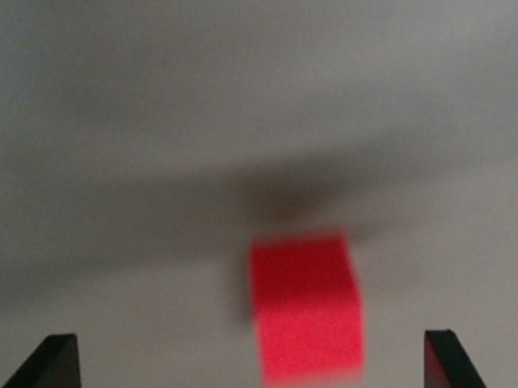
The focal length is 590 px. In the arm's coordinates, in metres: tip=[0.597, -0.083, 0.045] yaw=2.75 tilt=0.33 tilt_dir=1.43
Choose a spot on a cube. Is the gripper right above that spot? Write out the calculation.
Cube: at (305, 311)
Where the gripper would land: (252, 325)
Error right in the image ≈ 0.015 m
Error up in the image ≈ 0.005 m
Image right, in the arm's axes = (cos(yaw), sin(yaw)) = (cos(2.75), sin(2.75)) = (-0.924, 0.382)
Image up, in the arm's axes = (-sin(yaw), cos(yaw)) = (-0.382, -0.924)
Move = error right × image right + error up × image up = 0.015 × (-0.924, 0.382) + 0.005 × (-0.382, -0.924) = (-0.016, 0.001) m
Goal = tip + move = (0.597, -0.083) + (-0.016, 0.001) = (0.581, -0.082) m
Distance to move = √((-0.016)² + 0.001²) = 0.016 m
Lined up (within 0.02 m)? 0.016 < 0.02, so yes
